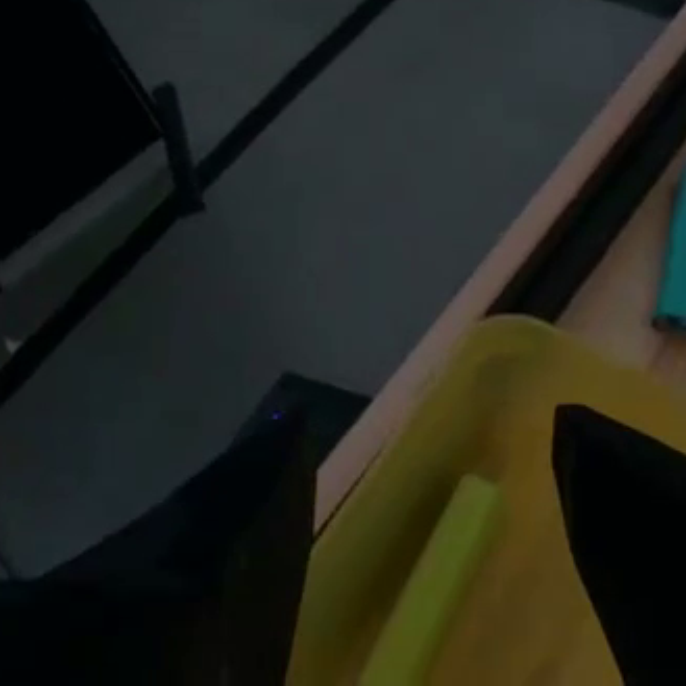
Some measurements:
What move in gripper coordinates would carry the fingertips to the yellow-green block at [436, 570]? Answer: 1.0 cm right, 9.2 cm down, 7.6 cm forward.
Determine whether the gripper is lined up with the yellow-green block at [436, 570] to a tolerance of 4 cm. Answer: Nope.
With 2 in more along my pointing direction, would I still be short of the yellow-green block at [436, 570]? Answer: Yep.
